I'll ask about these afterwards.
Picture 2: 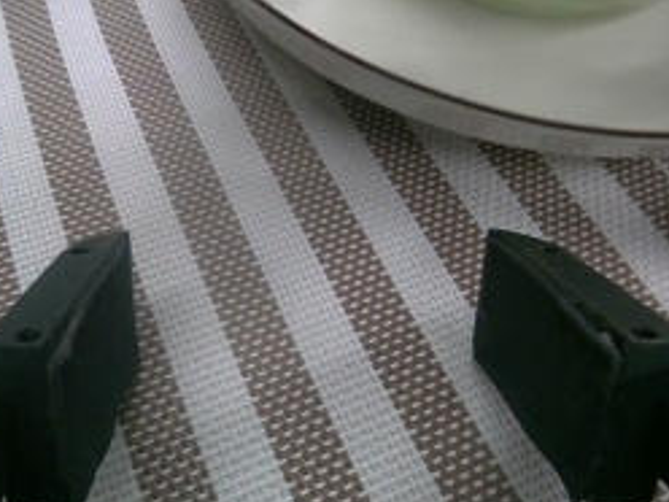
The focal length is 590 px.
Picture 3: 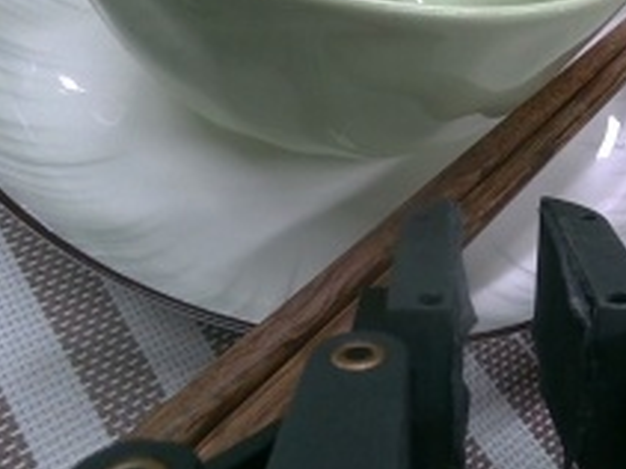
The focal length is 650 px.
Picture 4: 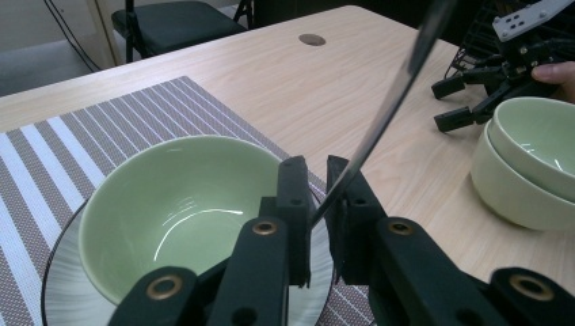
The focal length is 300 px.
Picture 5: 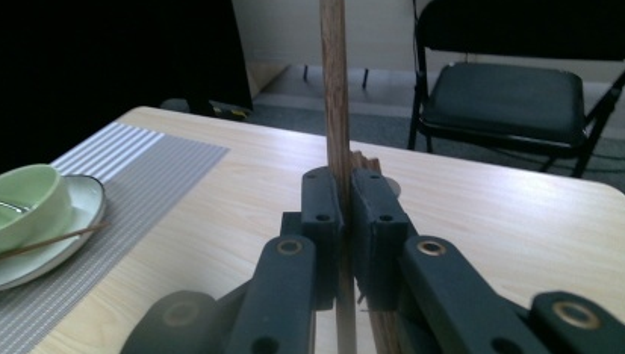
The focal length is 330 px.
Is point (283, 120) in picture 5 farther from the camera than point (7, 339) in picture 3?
Yes
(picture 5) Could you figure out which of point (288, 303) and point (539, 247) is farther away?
Point (539, 247)
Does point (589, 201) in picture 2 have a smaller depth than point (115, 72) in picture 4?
Yes
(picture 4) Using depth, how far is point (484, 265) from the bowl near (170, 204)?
26.1 cm
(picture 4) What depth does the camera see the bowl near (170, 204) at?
21.2 cm
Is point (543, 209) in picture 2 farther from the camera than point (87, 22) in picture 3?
No
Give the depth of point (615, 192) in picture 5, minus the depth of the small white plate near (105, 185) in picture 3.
21.2 cm
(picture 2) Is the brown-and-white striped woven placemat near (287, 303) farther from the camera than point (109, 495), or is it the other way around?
The brown-and-white striped woven placemat near (287, 303)
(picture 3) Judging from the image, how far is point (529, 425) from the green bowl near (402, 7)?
9.3 cm
